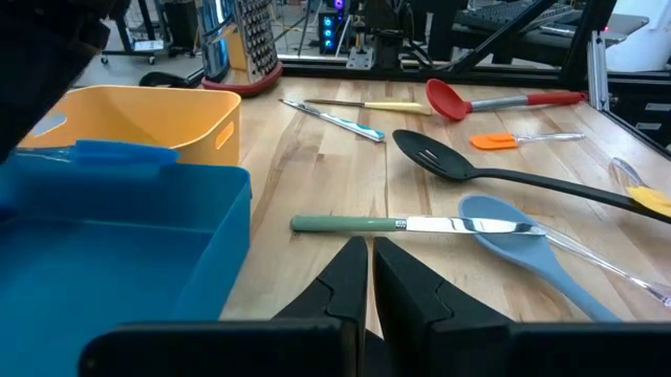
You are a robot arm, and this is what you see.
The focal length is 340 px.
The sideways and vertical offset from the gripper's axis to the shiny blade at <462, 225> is 0.090 metres to the right and 0.065 metres down.
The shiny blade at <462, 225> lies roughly 0.190 metres from the fingertips.
